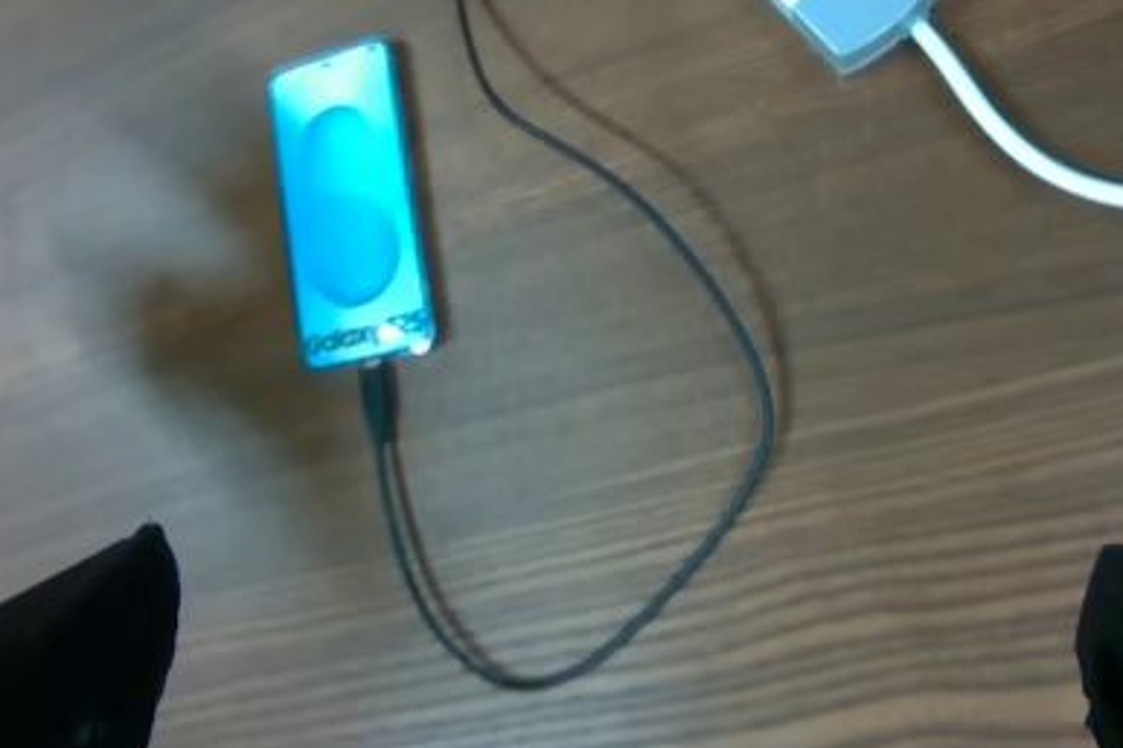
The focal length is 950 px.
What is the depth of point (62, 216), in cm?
49.3
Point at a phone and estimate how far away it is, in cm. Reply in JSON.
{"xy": [336, 97], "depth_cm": 43.9}
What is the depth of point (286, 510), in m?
0.433
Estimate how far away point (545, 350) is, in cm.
40.4
